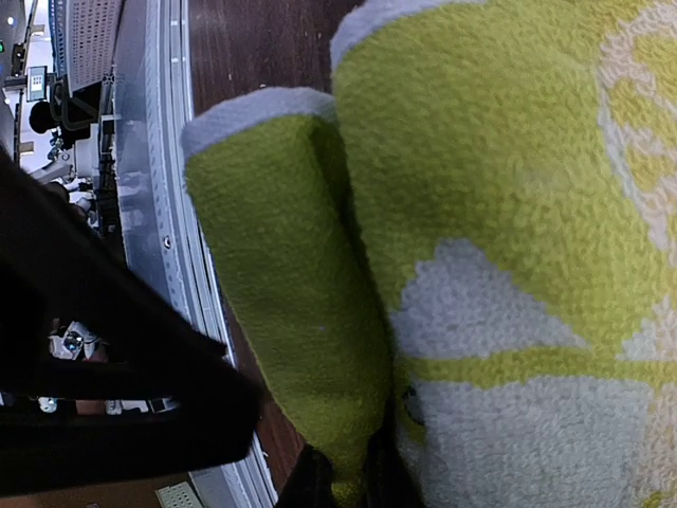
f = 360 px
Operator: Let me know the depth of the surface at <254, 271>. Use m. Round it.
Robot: The estimated depth of the surface at <254, 271> from the camera is 0.06 m.
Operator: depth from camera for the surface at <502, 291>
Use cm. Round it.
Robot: The estimated depth of the surface at <502, 291> from the camera is 5 cm.
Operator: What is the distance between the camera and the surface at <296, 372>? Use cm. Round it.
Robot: The range from the camera to the surface at <296, 372> is 7 cm.
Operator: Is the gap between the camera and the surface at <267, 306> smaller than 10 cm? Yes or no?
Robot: yes
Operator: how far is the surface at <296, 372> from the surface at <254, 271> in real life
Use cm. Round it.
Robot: As the crow flies, the surface at <254, 271> to the surface at <296, 372> is 2 cm.
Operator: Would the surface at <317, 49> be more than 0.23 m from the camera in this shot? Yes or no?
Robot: no
